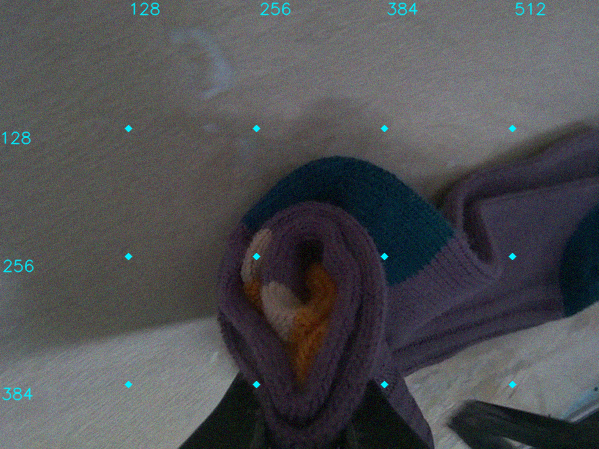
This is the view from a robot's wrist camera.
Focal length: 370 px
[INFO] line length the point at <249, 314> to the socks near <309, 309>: 13 mm
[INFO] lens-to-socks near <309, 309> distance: 72 mm
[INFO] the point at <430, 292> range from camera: 93 mm
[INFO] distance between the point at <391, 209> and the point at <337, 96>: 31 mm
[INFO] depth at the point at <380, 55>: 91 mm
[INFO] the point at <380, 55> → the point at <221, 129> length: 45 mm
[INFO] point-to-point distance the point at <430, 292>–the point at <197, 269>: 60 mm
